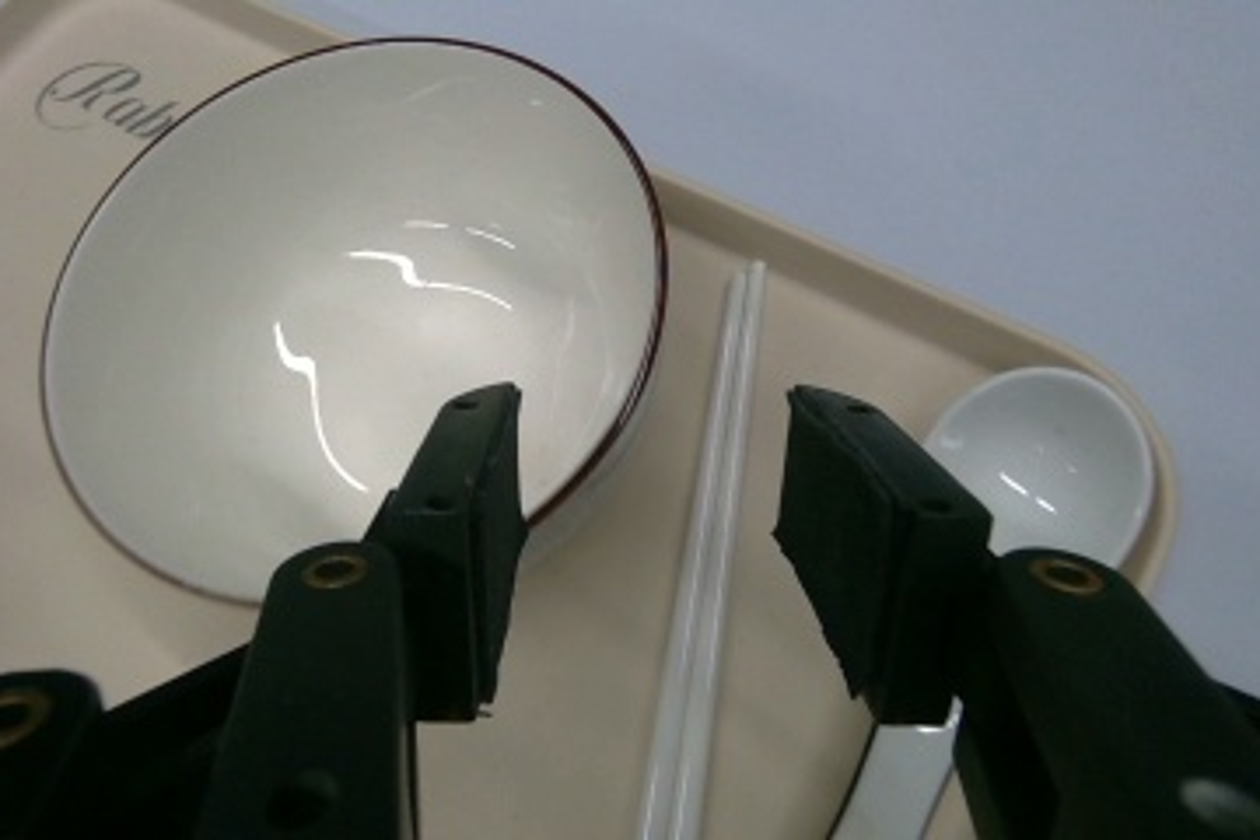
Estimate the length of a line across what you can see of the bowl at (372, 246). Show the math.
Real size ≈ 12.1 cm
Opposite edges: (42, 386), (663, 232)
Apparent size = sqrt((663 - 42)^2 + (386 - 232)^2) = 640 px
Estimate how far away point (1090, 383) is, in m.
0.154
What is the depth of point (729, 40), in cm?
22.9
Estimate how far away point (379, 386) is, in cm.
18.5
